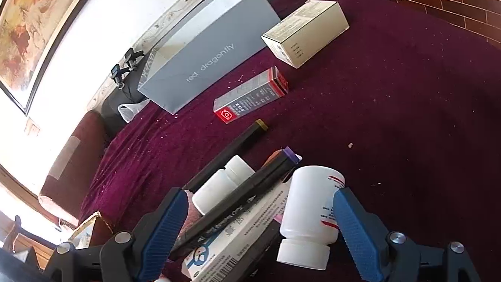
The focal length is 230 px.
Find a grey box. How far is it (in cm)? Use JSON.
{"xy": [212, 48], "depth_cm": 36.7}
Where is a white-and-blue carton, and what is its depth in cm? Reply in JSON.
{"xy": [230, 248], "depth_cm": 15.6}
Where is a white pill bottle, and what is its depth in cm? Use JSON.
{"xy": [310, 215], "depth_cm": 12.2}
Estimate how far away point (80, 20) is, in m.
1.23
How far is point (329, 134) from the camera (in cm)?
19.1
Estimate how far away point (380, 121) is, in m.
0.17
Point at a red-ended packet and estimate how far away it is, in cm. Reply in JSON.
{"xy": [251, 100], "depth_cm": 27.4}
